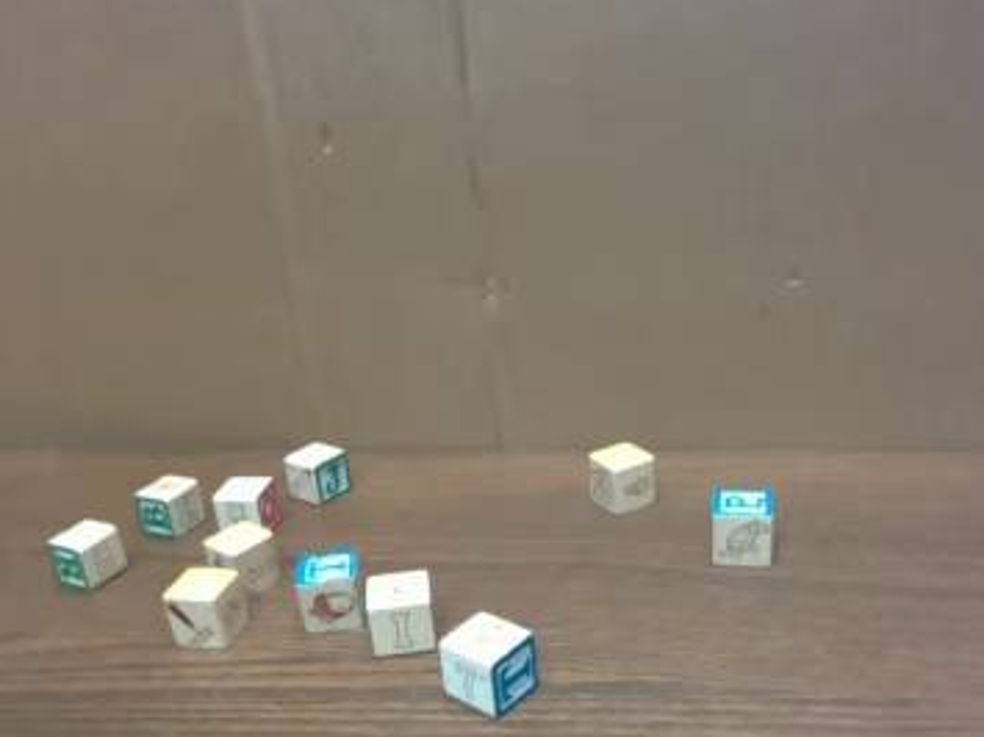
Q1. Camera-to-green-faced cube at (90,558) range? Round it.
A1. About 21 inches

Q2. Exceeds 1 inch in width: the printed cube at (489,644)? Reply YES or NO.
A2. YES

